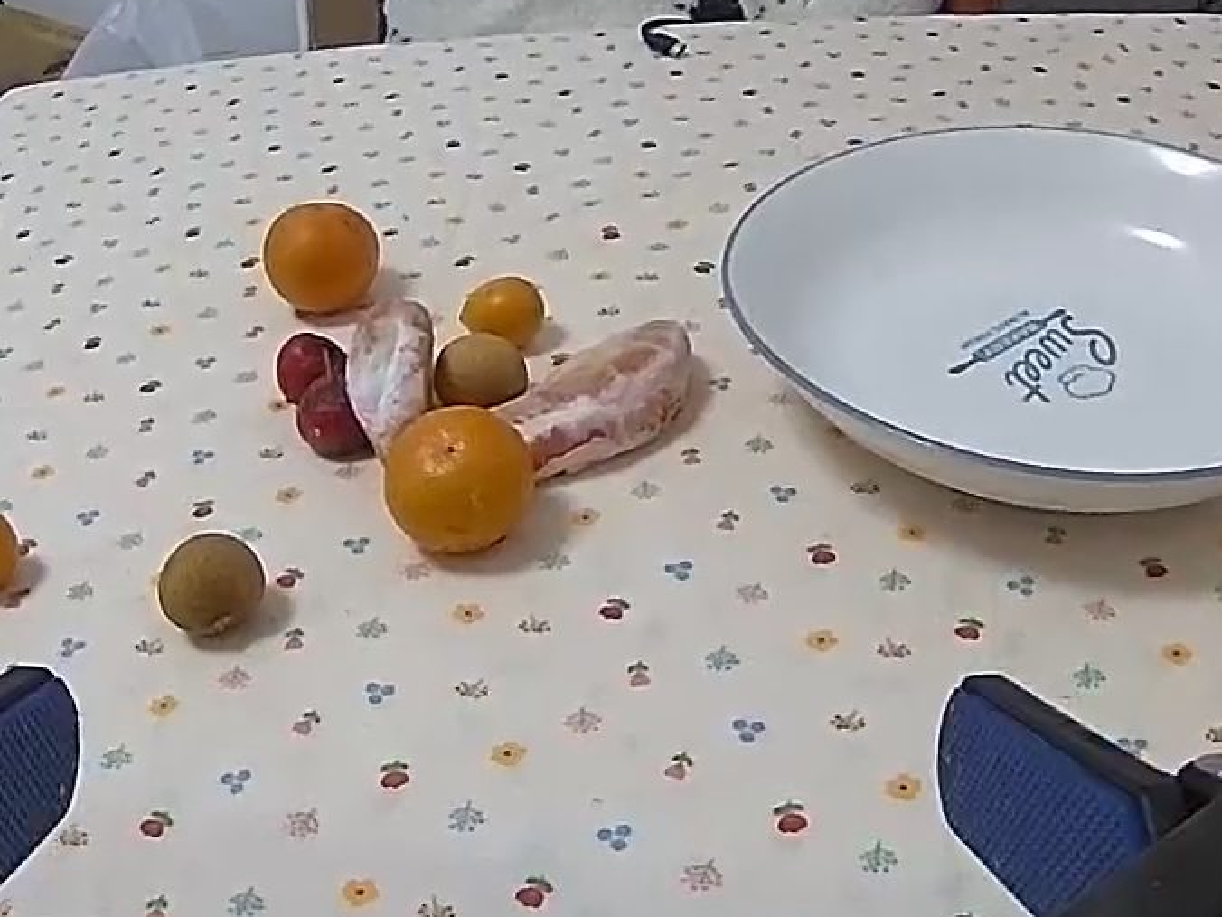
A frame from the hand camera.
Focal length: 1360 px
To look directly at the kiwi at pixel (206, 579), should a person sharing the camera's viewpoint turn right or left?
left
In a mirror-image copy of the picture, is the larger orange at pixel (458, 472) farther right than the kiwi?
no
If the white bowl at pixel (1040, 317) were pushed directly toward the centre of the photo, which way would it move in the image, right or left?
left
